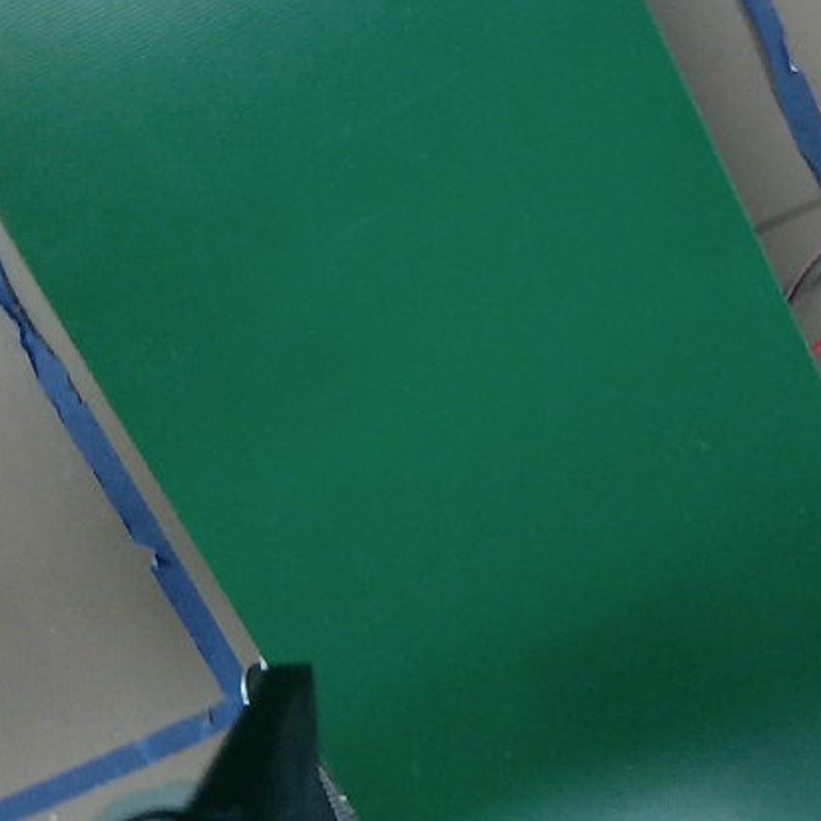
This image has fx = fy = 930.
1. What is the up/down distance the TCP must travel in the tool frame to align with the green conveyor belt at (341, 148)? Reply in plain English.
Shift 0.096 meters up to line up.
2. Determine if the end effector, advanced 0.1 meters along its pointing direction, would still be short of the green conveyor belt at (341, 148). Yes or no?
No.
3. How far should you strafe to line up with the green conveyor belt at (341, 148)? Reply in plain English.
My estimate is 0.051 meters left.
